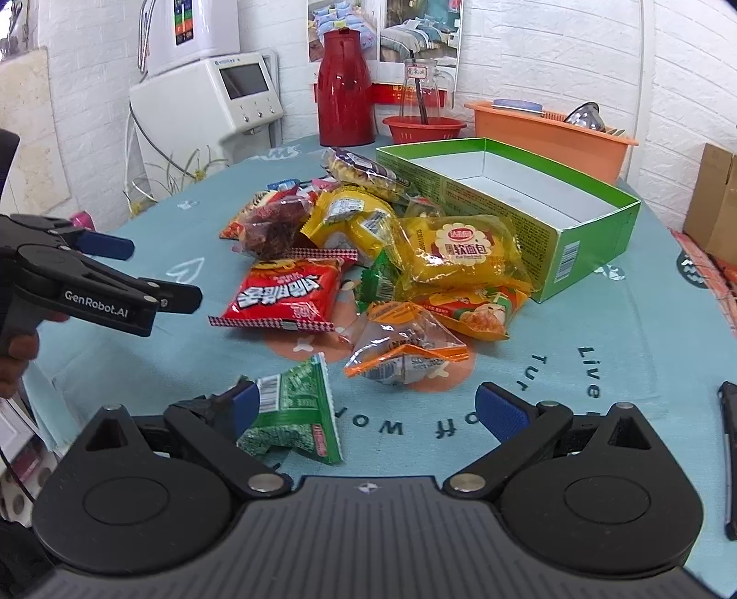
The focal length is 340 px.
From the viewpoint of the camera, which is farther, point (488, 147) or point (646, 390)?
point (488, 147)

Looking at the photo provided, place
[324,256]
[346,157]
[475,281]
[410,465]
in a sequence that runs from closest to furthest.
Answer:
1. [410,465]
2. [475,281]
3. [324,256]
4. [346,157]

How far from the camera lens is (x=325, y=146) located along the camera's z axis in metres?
0.76

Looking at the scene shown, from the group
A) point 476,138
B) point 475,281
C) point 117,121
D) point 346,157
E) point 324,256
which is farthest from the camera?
point 117,121

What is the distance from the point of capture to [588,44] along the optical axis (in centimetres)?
48.4

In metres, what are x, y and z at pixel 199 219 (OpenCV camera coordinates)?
(-0.241, -0.113, 0.437)

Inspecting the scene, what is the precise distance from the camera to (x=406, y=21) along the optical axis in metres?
0.60

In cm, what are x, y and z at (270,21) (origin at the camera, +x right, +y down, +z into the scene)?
(-27.8, -78.3, 70.6)

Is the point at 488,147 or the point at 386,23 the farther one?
the point at 386,23

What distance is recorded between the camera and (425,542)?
0.04 metres

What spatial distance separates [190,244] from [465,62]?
703 mm

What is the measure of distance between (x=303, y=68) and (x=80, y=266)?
0.89m

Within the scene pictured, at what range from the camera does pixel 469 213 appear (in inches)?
12.07

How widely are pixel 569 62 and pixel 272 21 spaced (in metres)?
0.78

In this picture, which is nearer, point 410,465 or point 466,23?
point 410,465

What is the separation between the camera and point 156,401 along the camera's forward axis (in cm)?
19.7

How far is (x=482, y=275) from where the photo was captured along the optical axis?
8.92 inches

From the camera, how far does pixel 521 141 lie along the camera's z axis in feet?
1.61

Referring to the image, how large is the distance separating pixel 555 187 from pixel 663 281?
199 mm

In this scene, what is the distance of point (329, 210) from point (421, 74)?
535mm

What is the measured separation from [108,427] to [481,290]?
0.23 meters

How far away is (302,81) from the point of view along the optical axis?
802mm

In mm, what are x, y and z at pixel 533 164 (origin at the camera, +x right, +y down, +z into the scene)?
(236, -193, 428)
